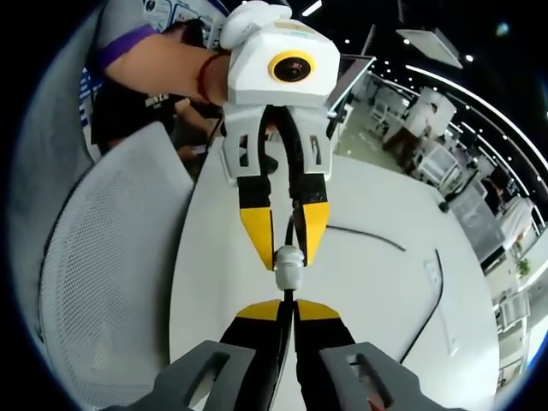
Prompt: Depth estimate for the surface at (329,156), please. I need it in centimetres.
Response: 14.1

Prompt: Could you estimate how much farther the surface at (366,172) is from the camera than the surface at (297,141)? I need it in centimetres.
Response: 45.7

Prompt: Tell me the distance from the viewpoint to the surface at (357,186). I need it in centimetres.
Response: 51.7

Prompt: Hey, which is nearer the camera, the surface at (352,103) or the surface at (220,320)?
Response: surface at (220,320)

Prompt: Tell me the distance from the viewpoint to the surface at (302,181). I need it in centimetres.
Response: 13.6

